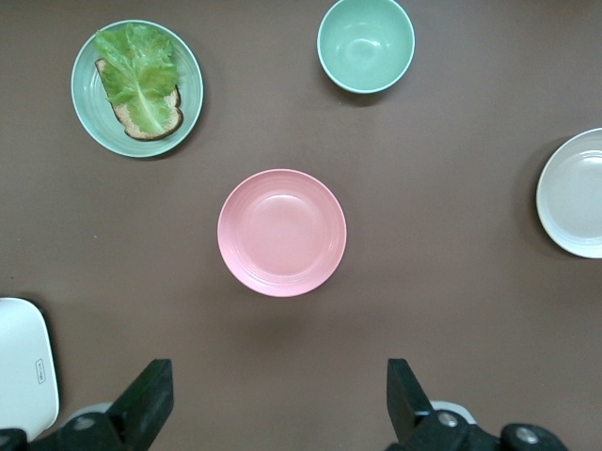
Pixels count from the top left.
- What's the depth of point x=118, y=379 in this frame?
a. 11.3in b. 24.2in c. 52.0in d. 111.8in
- b
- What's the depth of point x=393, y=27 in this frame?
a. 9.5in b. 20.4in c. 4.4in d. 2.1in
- b
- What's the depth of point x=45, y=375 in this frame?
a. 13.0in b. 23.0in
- b
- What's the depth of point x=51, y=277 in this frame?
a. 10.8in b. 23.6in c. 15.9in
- b
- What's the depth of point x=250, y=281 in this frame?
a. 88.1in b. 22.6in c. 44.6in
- b
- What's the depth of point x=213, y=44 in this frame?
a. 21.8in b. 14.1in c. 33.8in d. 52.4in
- a
